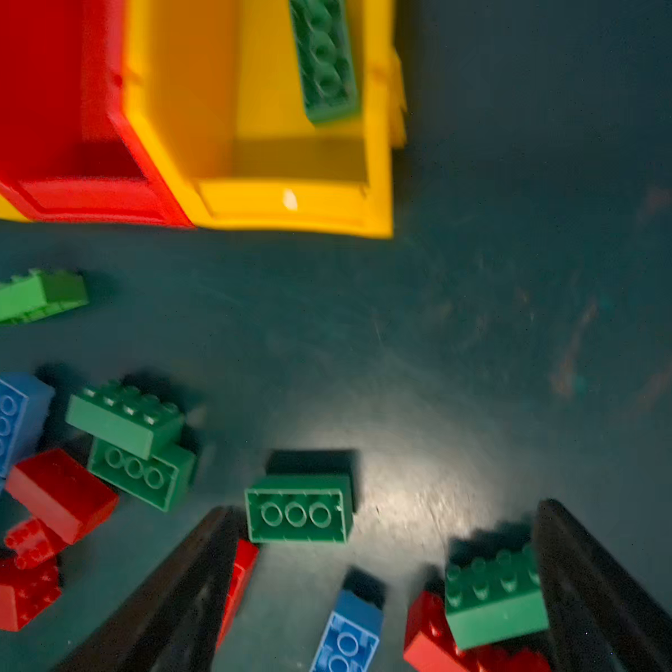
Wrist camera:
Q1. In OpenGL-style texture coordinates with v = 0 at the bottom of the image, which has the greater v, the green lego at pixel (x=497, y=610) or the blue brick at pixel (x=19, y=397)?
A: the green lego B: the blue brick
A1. B: the blue brick

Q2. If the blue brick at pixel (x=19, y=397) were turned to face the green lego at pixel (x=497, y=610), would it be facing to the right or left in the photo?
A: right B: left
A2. A: right

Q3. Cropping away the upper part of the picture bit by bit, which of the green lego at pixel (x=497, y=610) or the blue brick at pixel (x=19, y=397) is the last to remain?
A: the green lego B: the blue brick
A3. A: the green lego

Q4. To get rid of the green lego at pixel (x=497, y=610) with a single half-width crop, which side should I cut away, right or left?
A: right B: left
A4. A: right

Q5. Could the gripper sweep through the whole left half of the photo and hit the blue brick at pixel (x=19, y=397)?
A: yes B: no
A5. A: yes

